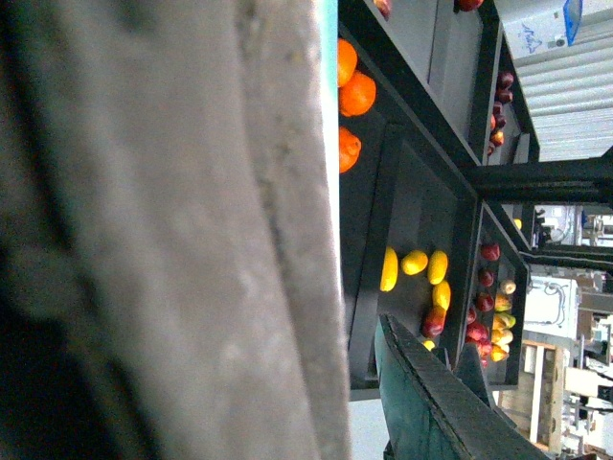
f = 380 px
### Would you say pixel column 388, row 350 or pixel column 36, row 403 is farther from the camera?
pixel column 388, row 350

### Is pixel column 215, row 154 more than 2.3 cm from where the picture was taken? True or false?
true

### For pixel column 176, row 34 and pixel column 429, row 382, which is farther from the camera?
pixel column 429, row 382

### Camera-to-pixel column 35, row 162 range? No need to be exact.
approx. 5 cm

### What's the depth to pixel column 79, row 160? No need to be exact.
approx. 5 cm

